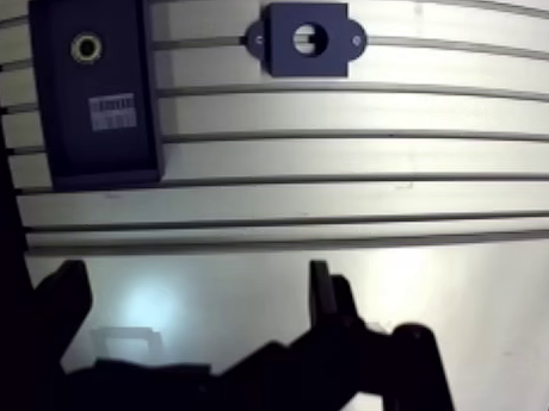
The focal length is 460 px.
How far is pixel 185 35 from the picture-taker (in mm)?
435

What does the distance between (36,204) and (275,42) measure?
0.333 meters

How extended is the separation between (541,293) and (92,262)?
59.5 cm

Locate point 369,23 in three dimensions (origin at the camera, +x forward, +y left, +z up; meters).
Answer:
(0.435, -0.096, 0.187)

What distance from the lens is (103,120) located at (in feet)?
1.499

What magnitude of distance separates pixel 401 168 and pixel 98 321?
0.417 metres

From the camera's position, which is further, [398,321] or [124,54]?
[398,321]

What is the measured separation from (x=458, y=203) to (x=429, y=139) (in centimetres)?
8.9

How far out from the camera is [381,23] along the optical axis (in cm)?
43.4

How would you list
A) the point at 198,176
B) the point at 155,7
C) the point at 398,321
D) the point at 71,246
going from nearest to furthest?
the point at 155,7
the point at 198,176
the point at 71,246
the point at 398,321

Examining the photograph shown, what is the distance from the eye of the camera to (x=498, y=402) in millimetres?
629

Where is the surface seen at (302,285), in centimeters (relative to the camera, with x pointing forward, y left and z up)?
(53.5, -3.3, -9.4)

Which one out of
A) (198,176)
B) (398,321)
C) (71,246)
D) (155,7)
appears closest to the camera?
(155,7)

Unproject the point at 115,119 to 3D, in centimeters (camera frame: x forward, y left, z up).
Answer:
(45.7, 16.8, 9.1)

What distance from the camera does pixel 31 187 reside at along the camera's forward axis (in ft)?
1.614

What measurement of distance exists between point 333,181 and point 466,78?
18.9 cm

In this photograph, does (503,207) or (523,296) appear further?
(523,296)

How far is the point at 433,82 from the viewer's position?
1.501 ft

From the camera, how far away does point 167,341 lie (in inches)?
22.05

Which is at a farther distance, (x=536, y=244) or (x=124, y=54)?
(x=536, y=244)

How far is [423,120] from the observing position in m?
0.474

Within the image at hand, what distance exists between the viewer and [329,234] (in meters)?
0.521
